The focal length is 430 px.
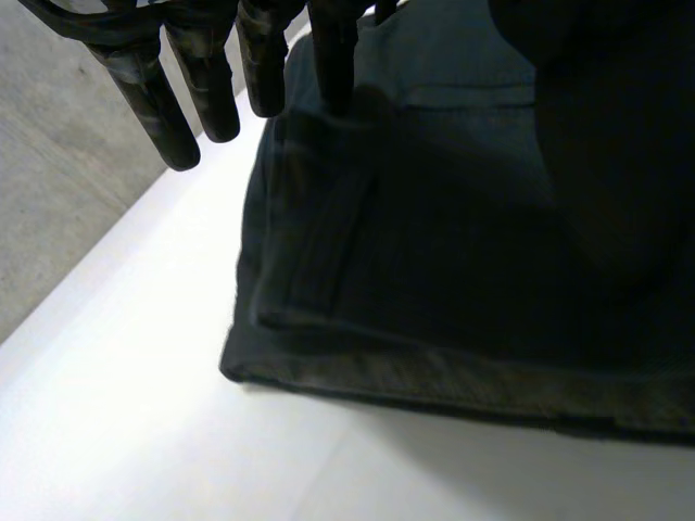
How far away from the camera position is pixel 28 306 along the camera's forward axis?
0.539 meters

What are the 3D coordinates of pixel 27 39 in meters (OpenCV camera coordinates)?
(-0.373, -0.262, 0.493)

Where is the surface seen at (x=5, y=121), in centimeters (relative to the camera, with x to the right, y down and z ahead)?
(-40.0, -16.7, 49.4)

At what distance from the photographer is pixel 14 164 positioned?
506 mm

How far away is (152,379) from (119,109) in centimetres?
45.3

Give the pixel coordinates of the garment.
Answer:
(434, 272)

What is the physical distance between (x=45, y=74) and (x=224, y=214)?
0.355 meters

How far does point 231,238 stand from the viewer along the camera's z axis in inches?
12.51

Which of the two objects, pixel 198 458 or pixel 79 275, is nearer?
pixel 198 458

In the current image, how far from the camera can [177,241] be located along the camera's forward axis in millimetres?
381

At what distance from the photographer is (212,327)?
0.254m

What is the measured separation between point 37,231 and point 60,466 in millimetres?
389

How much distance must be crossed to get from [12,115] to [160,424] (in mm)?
478

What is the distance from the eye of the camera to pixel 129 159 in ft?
1.907

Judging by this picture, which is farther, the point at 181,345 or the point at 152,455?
the point at 181,345

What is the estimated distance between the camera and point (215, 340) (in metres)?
0.244

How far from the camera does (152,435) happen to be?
0.222 meters

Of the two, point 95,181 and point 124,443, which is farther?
point 95,181
